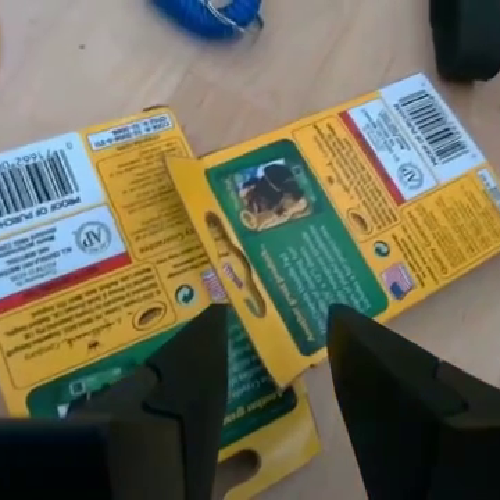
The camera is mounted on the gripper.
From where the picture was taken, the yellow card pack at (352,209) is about 0.146 metres away.
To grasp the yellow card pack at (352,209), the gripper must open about 0.070 metres.
